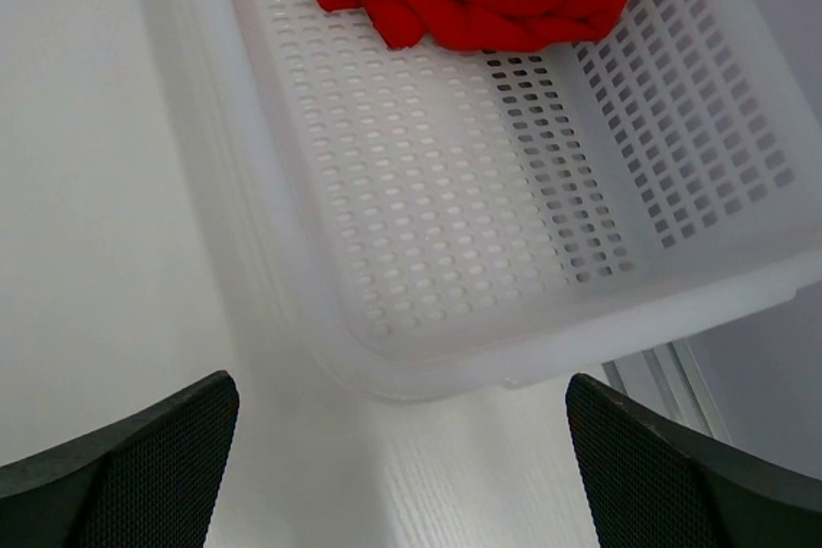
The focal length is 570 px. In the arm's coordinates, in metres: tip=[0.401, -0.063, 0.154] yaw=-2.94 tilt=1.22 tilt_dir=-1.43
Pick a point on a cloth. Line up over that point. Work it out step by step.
Cloth: at (472, 12)
Going straight down, the gripper lands at: (380, 412)
Gap right in the picture ≈ 0.055 m
Gap up in the picture ≈ 0.249 m
Picture right, in the arm's axes = (cos(yaw), sin(yaw)) = (cos(-2.94), sin(-2.94)) = (-0.980, -0.200)
Picture up, in the arm's axes = (-sin(yaw), cos(yaw)) = (0.200, -0.980)
Move = gap right * picture right + gap up * picture up = 0.055 * (-0.980, -0.200) + 0.249 * (0.200, -0.980) = (-0.004, -0.255) m
Goal = tip + move = (0.401, -0.063) + (-0.004, -0.255) = (0.397, -0.318) m
Distance to move = sqrt((-0.004)^2 + (-0.255)^2) = 0.255 m
Lined up already (within 0.02 m)? 0.255 >= 0.02, so no
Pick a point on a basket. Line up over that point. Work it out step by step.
Basket: at (491, 219)
Going straight down, the gripper lands at: (380, 412)
Gap right in the picture ≈ 0.073 m
Gap up in the picture ≈ 0.131 m
Picture right, in the arm's axes = (cos(yaw), sin(yaw)) = (cos(-2.94), sin(-2.94)) = (-0.980, -0.200)
Picture up, in the arm's axes = (-sin(yaw), cos(yaw)) = (0.200, -0.980)
Move = gap right * picture right + gap up * picture up = 0.073 * (-0.980, -0.200) + 0.131 * (0.200, -0.980) = (-0.045, -0.143) m
Goal = tip + move = (0.401, -0.063) + (-0.045, -0.143) = (0.356, -0.206) m
Distance to move = sqrt((-0.045)^2 + (-0.143)^2) = 0.150 m
Lined up already (within 0.02 m)? 0.150 >= 0.02, so no
